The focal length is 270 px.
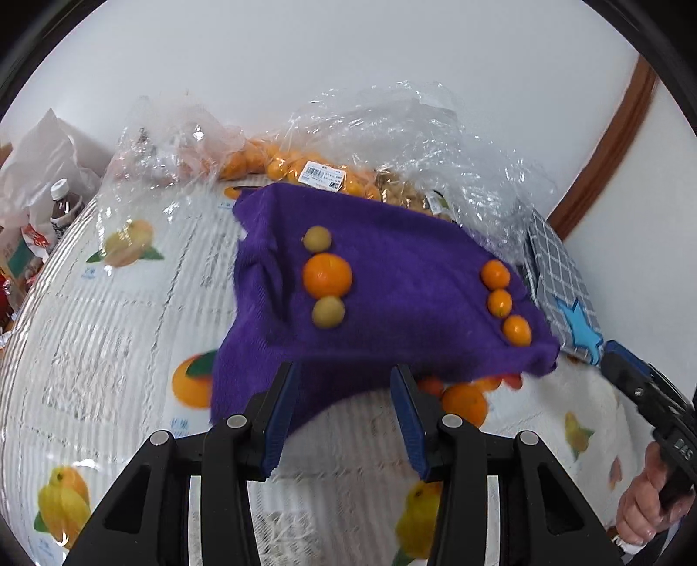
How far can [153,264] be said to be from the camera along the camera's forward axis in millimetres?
193

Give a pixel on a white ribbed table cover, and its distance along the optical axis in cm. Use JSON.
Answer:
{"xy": [130, 330], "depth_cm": 15.1}

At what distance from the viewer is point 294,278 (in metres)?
0.23

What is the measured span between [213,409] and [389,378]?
11.8 cm

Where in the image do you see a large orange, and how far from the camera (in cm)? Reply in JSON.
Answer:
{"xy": [327, 275], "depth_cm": 20.8}

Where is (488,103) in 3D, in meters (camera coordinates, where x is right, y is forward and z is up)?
(0.266, 0.336, 0.365)

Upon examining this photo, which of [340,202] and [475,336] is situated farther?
[340,202]

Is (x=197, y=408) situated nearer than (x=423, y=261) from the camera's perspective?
Yes

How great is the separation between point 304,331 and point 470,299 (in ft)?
0.67

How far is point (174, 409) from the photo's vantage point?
132 millimetres

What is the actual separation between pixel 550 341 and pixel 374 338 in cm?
22.5

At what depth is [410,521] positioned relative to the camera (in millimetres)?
128

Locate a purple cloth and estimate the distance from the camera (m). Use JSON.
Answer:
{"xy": [392, 296], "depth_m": 0.254}

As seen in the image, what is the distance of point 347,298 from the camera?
0.771ft

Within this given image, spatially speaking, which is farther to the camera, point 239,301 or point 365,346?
point 365,346

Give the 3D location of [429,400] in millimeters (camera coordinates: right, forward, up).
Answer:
(31, 89, -35)

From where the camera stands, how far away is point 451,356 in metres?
0.18

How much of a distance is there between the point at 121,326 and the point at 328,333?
16.5 centimetres

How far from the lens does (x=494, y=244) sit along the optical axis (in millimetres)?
343

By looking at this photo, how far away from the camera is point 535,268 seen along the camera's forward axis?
1.240ft
